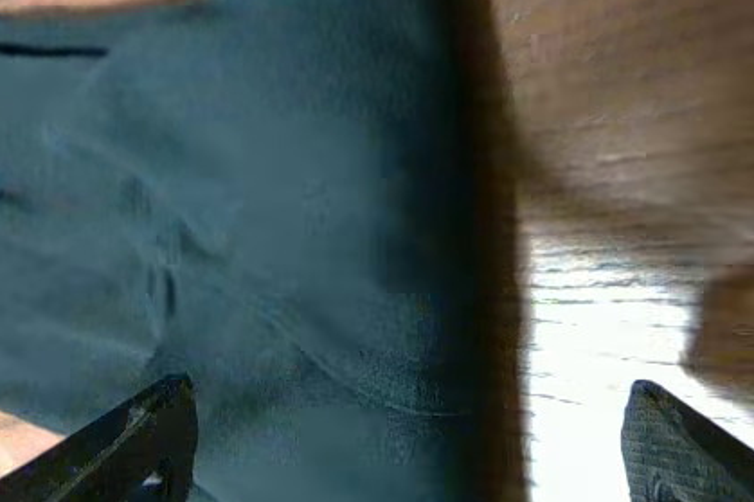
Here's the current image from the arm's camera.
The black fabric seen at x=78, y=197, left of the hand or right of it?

left

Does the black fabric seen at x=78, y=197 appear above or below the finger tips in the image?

above

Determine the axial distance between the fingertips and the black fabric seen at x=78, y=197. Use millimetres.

138 millimetres

